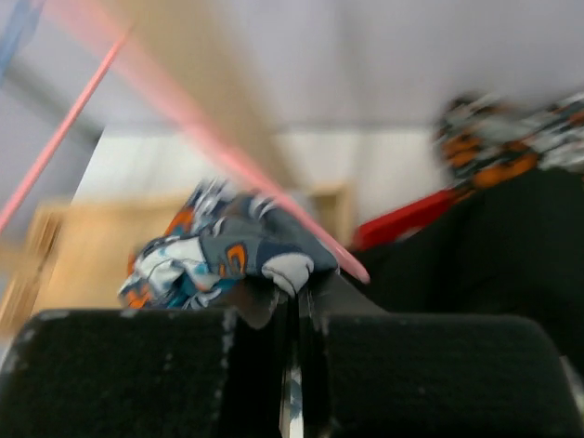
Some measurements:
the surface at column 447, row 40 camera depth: 38.8 centimetres
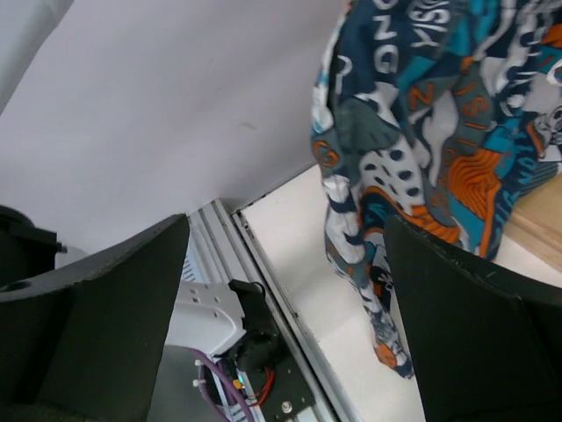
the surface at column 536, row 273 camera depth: 44.9 centimetres
